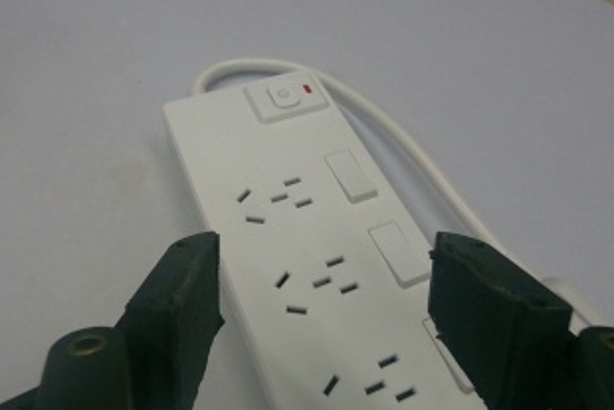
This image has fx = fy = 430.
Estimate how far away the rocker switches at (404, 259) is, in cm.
18.6
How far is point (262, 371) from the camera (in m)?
0.154
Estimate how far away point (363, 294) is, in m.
0.171
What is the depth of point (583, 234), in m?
0.221
